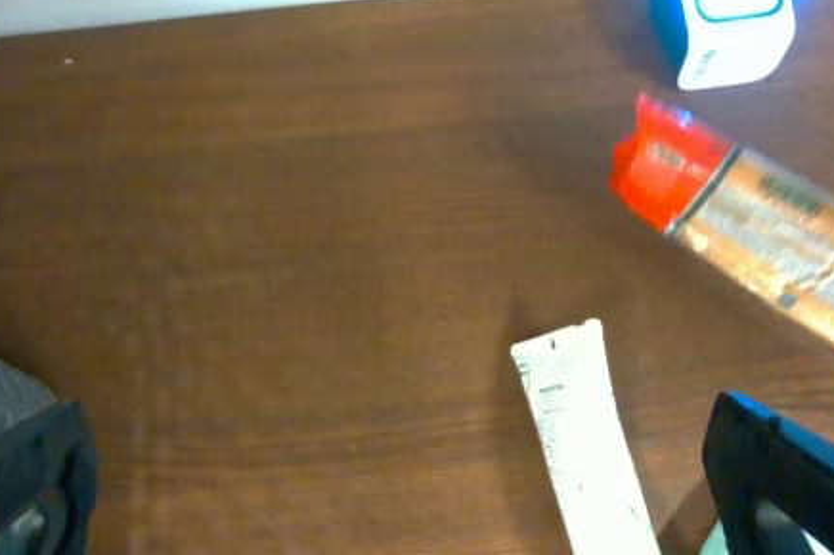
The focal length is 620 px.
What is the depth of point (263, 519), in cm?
43.1
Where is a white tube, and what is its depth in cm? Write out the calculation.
Pixel: (561, 356)
Opposite edges: (545, 457), (623, 437)
Size in the image = √((623 − 545)² + (457 − 437)²) = 81 px
True size ≈ 5.5 cm
Distance = focal length × true size / size in the image = 620 × 5.5 / 81 = 42.1 cm
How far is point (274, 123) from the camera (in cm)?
56.2
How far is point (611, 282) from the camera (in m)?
0.489
